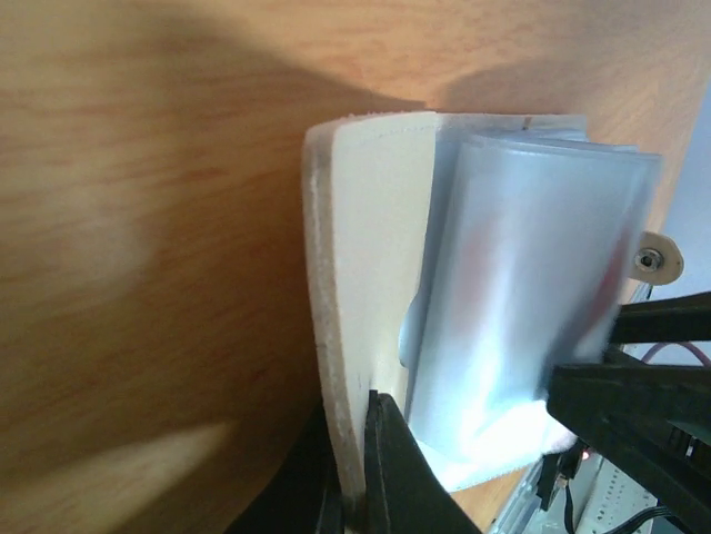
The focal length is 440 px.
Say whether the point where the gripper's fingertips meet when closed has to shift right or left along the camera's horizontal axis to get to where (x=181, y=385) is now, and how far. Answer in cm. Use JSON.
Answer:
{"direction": "left", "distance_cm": 2.6}

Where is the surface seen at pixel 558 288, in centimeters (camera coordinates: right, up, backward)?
(5.2, -0.6, -10.9)

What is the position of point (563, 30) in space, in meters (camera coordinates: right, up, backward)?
(0.066, 0.073, -0.135)

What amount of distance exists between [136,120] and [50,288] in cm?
2.1

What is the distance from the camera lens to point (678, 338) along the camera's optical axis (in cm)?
12.9

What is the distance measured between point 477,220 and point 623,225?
0.142 ft

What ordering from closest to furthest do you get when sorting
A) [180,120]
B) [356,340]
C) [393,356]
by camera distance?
[180,120] → [356,340] → [393,356]

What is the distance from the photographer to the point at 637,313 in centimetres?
13.2

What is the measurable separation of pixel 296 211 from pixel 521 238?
5.4cm

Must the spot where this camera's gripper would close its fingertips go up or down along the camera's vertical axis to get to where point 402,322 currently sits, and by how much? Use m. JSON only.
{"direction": "up", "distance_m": 0.020}

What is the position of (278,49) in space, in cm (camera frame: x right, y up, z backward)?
(-1.0, 3.0, -6.1)

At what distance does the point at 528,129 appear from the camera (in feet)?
0.420

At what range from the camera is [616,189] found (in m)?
0.103

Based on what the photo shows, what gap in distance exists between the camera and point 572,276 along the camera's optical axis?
0.358 ft

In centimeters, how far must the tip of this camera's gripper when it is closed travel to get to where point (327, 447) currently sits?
2.9

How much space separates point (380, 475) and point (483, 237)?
0.057 m

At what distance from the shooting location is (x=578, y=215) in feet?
0.335

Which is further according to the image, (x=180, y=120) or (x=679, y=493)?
(x=679, y=493)

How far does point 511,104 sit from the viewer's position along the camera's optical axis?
0.400 feet

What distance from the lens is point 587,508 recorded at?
0.678 metres

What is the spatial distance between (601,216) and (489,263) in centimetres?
3.2

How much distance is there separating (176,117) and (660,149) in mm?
398

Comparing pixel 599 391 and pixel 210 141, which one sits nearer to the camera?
pixel 210 141

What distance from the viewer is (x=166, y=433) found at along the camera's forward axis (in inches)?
2.57

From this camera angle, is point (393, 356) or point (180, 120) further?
point (393, 356)

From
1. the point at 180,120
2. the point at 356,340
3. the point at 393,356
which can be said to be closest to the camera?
the point at 180,120

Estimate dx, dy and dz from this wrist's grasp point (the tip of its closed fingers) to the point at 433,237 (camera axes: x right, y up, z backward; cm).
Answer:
(1.8, 4.0, -0.5)
